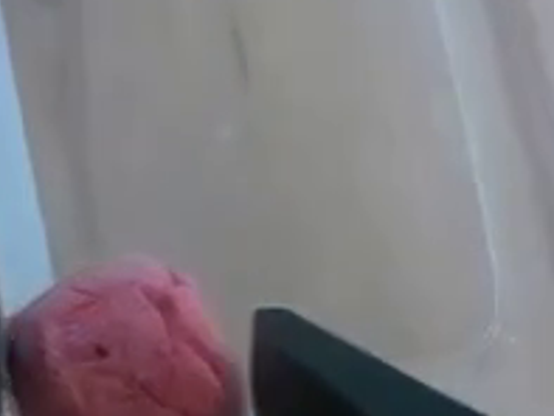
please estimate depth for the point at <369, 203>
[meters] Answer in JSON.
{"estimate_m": 0.22}
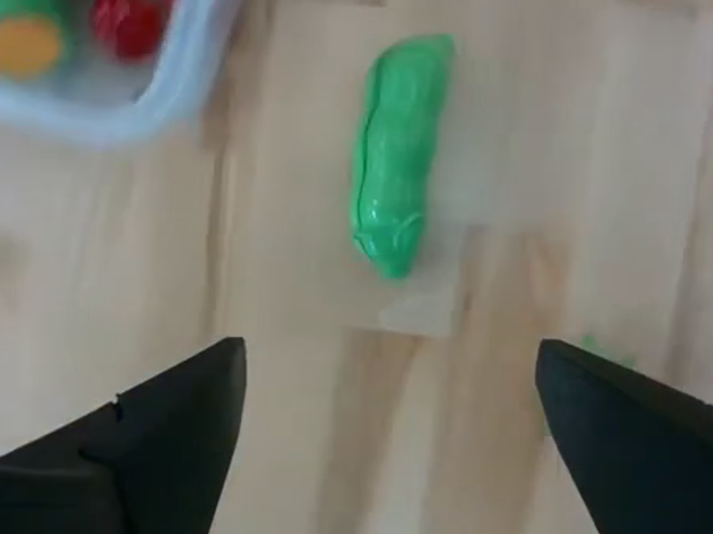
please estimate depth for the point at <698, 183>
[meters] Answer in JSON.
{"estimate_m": 0.21}
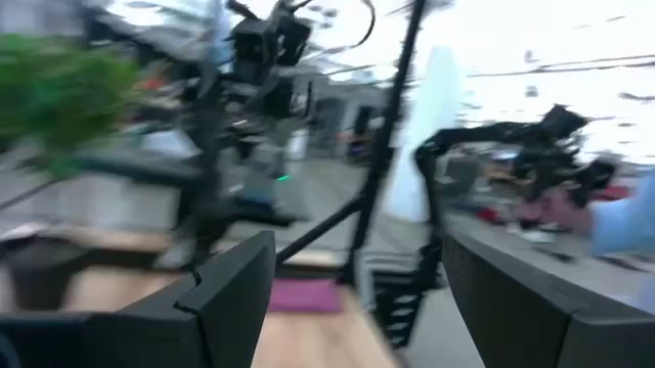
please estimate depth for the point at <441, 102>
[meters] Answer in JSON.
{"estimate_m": 3.29}
